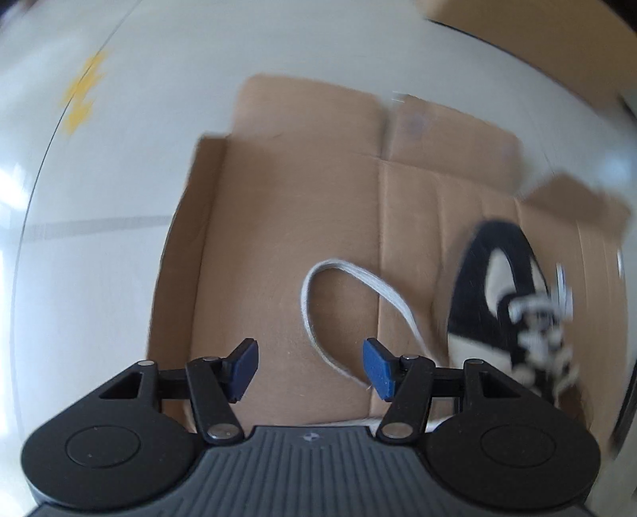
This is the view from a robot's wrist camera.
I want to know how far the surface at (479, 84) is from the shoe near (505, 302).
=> 31.7 cm.
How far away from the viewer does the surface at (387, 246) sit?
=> 21.2 cm.
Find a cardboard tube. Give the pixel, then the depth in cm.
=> Not visible.
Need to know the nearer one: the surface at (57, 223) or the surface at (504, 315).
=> The surface at (504, 315).
